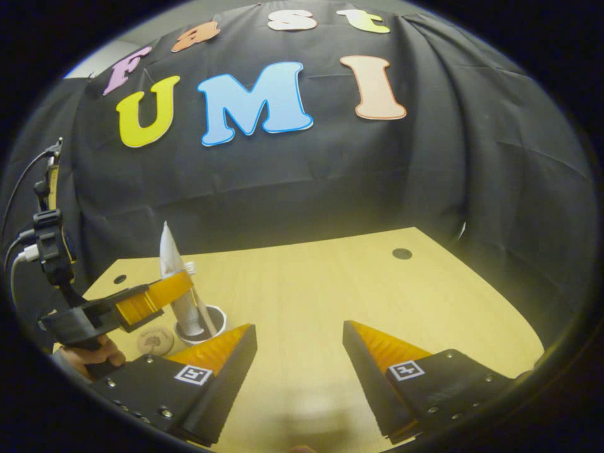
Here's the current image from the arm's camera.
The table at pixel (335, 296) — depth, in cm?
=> ~37.9 centimetres
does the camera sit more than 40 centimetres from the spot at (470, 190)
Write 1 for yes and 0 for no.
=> 1
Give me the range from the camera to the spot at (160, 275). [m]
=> ~0.466 metres
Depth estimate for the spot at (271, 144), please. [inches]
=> ~23.0 inches
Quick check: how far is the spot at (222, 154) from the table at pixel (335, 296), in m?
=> ~0.578 metres
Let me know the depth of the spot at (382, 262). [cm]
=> ~47.1 centimetres
